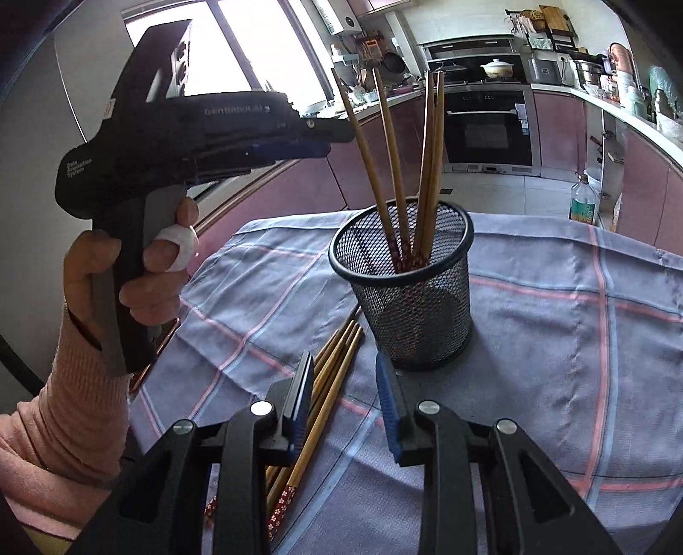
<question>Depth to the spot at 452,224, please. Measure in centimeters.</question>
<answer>15.4</answer>
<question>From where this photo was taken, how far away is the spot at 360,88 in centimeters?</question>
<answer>165.5</answer>
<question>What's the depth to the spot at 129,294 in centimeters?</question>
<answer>10.1</answer>
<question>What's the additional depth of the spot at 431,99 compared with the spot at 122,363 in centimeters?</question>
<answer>3.3</answer>
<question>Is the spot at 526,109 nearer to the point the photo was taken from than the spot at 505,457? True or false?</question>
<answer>false</answer>
